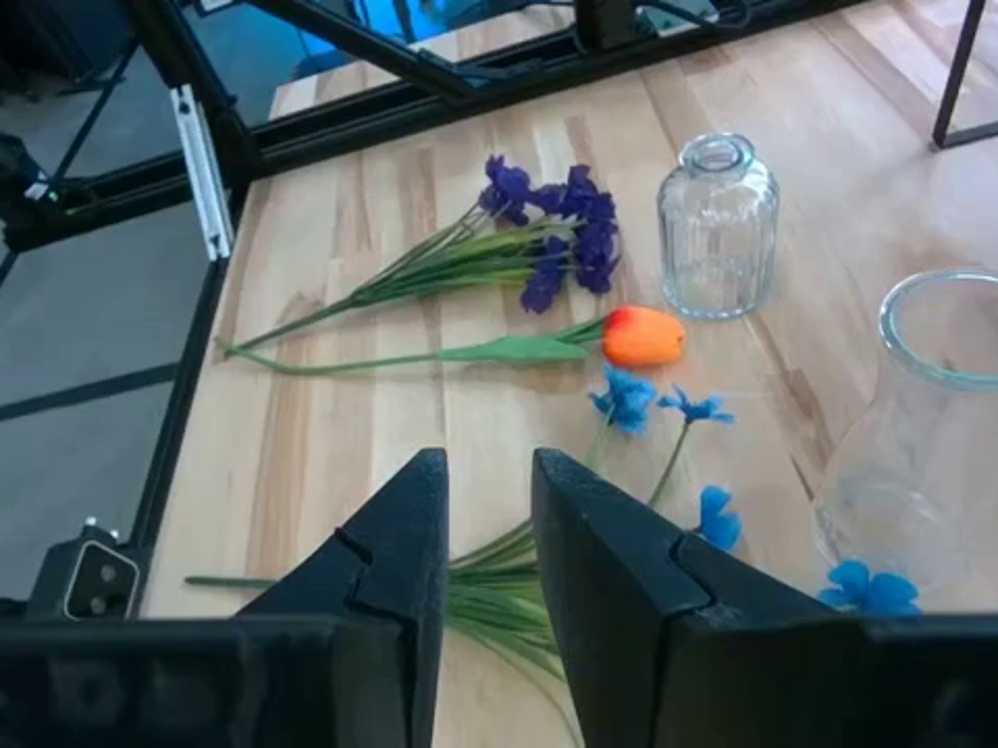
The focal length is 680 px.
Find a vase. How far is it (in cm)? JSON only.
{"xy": [718, 204], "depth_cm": 34.0}
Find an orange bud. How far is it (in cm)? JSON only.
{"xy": [643, 333], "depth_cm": 36.8}
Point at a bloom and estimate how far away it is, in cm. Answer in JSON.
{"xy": [870, 593], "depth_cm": 27.3}
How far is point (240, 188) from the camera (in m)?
0.646
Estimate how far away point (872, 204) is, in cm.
41.2
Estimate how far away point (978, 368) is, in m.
0.199
